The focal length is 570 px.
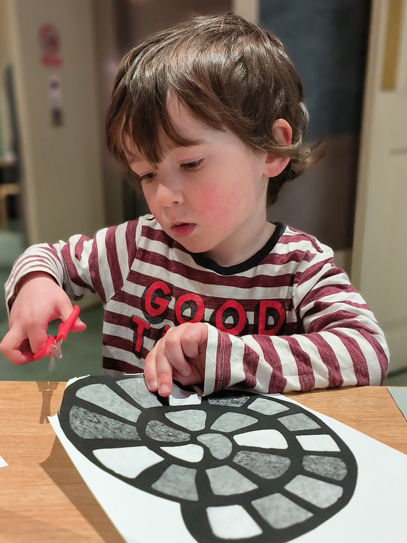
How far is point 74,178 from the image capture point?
269cm

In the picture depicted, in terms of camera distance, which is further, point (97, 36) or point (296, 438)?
point (97, 36)

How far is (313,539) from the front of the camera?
0.32 metres

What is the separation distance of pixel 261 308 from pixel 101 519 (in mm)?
426

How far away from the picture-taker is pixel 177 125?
633 mm

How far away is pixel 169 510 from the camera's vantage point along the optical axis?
341 mm

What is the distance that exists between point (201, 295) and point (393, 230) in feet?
4.34

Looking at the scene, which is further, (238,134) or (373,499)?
(238,134)

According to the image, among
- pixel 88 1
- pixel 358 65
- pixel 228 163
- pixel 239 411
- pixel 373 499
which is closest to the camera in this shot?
pixel 373 499

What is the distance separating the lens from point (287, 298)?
2.42 ft

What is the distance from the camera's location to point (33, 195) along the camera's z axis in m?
2.50

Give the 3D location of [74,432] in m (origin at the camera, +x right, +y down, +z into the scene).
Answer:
(-0.10, 0.12, 0.41)

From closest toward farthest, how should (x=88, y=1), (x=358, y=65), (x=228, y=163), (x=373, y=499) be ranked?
(x=373, y=499) → (x=228, y=163) → (x=358, y=65) → (x=88, y=1)

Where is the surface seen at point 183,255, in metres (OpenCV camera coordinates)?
(-0.03, -0.02, 0.78)

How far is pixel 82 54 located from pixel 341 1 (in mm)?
1310

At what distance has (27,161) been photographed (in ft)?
8.07

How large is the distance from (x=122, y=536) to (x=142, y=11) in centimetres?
304

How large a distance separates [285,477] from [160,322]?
0.41m

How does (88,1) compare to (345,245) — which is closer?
(345,245)

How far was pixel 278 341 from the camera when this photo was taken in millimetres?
568

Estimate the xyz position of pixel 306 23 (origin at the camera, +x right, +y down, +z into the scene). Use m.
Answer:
(0.31, -0.75, 1.81)

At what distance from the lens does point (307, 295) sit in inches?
27.7

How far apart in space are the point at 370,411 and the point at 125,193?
8.33ft
